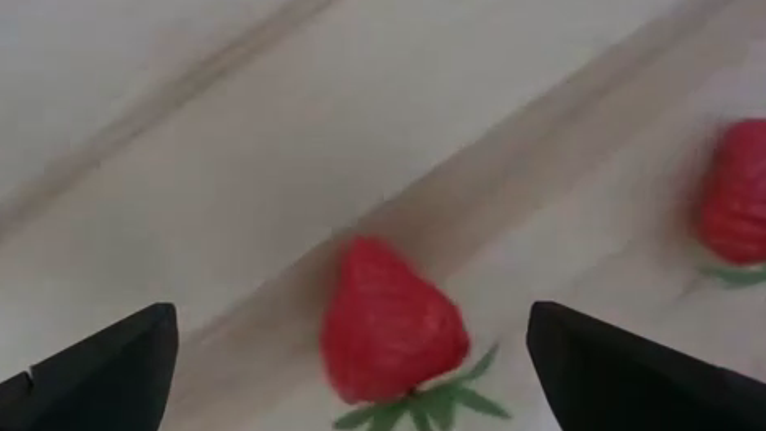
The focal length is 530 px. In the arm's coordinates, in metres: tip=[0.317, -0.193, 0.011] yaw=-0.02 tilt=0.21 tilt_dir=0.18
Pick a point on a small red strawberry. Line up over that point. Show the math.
Small red strawberry: at (391, 332)
Going straight down, the gripper lands at: (358, 330)
Offset right in the picture ≈ 0.004 m
Offset up in the picture ≈ 0.004 m
Picture right, in the arm's axes = (cos(yaw), sin(yaw)) = (cos(-0.02), sin(-0.02)) = (1.000, -0.020)
Picture up, in the arm's axes = (-sin(yaw), cos(yaw)) = (0.020, 1.000)
Move = offset right · picture right + offset up · picture up = 0.004 · (1.000, -0.020) + 0.004 · (0.020, 1.000) = (0.004, 0.004) m
New position = tip + move = (0.317, -0.193) + (0.004, 0.004) = (0.321, -0.189) m
Length of the move = √(0.004² + 0.004²) = 0.006 m
Lined up to begin with (within 0.02 m)? 0.006 < 0.02, so yes
